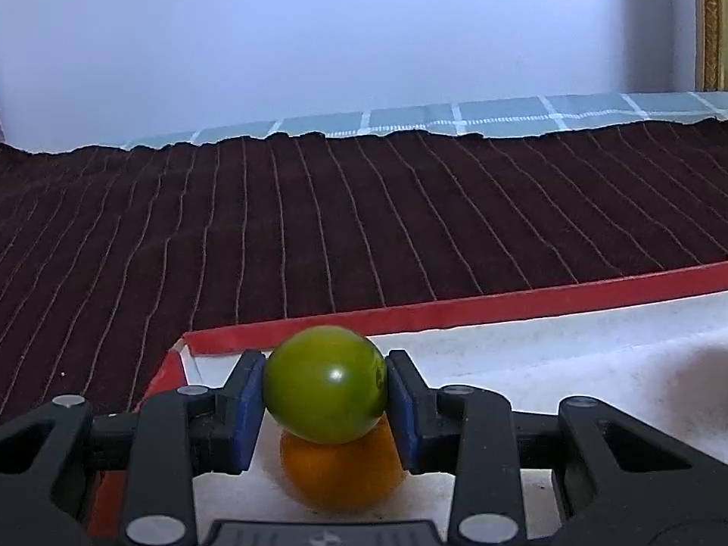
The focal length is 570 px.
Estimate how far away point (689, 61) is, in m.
0.601
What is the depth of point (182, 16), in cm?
82.5
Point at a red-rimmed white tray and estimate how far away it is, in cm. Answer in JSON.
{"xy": [659, 347], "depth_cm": 20.7}
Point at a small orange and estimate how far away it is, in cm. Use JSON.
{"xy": [348, 477], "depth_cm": 16.1}
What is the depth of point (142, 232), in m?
0.386
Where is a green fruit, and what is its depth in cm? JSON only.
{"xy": [322, 381], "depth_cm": 13.1}
